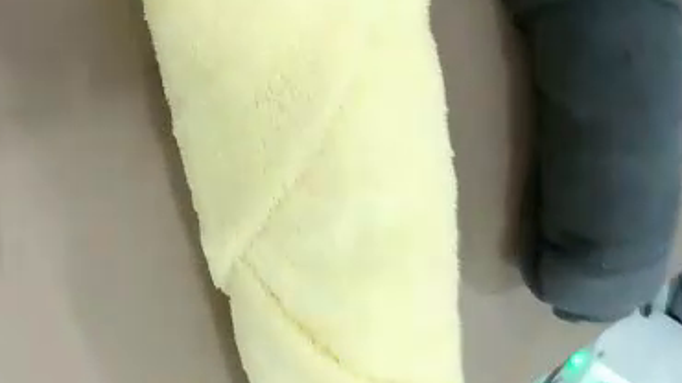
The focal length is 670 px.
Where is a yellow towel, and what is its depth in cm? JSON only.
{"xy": [303, 166], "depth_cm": 17.4}
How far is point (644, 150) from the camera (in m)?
0.250
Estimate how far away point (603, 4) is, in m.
0.229
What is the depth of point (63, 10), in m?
0.186
